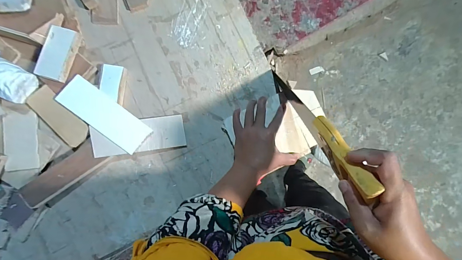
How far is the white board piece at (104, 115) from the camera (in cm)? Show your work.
Endpoints: (65, 86), (141, 144)
True span ~ 18.8 cm
Span in pixels = sqrt((141 - 65)**2 + (144 - 86)**2) = 96 px
Focal length ~ 240 px
Depth = focal length * true span / span in pixels = 240 * 18.8 / 96 = 47.0 cm
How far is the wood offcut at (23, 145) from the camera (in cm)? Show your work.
Endpoints: (16, 111), (19, 171)
True span ~ 11.7 cm
Span in pixels = sqrt((19 - 16)**2 + (171 - 111)**2) = 60 px
Depth = focal length * true span / span in pixels = 240 * 11.7 / 60 = 46.8 cm
